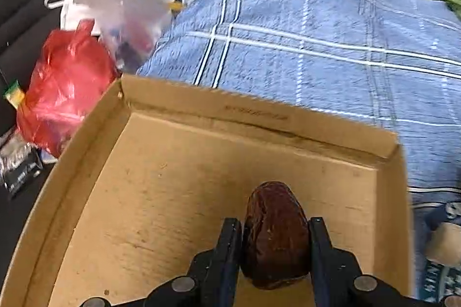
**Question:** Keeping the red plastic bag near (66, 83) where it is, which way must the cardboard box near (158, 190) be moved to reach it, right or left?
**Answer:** left

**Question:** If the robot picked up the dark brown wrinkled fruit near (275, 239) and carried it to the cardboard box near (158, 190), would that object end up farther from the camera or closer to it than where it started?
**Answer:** farther

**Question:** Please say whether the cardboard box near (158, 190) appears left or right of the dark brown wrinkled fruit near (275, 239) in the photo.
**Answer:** left

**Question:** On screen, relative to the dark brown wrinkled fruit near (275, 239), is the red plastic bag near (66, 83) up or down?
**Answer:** up

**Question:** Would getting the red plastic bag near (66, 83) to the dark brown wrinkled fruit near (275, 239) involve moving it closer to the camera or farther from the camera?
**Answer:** closer

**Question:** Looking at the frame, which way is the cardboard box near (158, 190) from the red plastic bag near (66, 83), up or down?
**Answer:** down

